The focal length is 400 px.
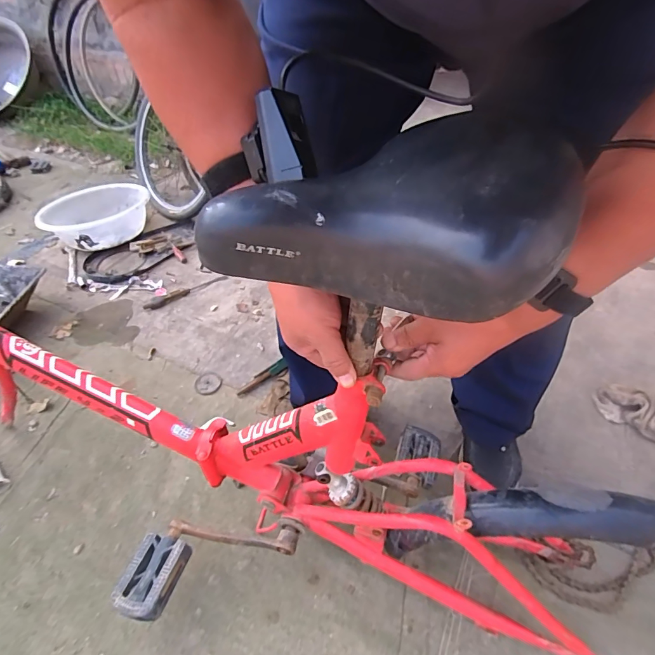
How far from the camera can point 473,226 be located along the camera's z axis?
0.208 metres

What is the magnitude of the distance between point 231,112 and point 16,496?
0.776m

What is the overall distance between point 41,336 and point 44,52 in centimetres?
187.0

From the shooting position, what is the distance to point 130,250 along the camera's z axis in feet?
4.050

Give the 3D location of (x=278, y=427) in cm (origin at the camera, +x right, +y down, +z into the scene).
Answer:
(-5.8, 11.8, 46.9)

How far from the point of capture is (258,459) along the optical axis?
1.708 ft

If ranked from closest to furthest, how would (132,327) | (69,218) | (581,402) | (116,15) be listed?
1. (116,15)
2. (581,402)
3. (132,327)
4. (69,218)

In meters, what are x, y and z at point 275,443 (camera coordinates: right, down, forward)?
(-0.064, 0.141, 0.482)

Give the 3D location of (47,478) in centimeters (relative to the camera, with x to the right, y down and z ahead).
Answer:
(-51.1, 27.6, 72.7)

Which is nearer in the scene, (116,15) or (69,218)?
(116,15)

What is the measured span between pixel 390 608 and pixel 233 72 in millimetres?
679

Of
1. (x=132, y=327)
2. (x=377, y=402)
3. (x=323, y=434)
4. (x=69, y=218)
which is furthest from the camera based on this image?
(x=69, y=218)

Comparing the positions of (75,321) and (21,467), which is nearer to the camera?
(21,467)

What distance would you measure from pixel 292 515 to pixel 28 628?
401mm

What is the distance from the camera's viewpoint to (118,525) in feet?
2.167

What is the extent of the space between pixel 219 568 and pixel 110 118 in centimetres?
218.2

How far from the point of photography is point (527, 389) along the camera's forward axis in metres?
0.624

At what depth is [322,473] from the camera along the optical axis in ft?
1.672

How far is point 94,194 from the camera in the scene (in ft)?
4.266

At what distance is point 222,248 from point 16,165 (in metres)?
1.990

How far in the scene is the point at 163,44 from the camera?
0.864 feet

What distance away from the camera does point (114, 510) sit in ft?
2.247

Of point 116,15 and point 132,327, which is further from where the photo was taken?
point 132,327
